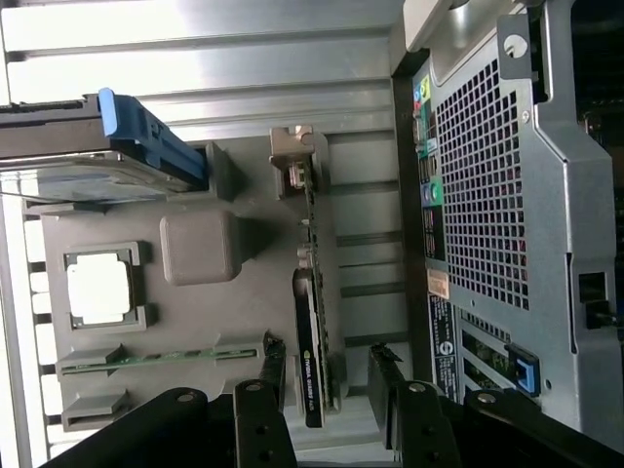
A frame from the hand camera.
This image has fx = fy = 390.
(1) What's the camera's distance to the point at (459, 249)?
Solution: That's 22.5 centimeters.
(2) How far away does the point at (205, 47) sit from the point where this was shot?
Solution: Close to 29.2 centimeters.
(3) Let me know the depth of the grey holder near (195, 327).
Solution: About 29.0 centimeters.
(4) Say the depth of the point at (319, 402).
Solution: 22.1 centimeters or so.
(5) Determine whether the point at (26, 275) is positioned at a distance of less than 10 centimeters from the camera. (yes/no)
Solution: No
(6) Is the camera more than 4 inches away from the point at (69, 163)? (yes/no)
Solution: Yes
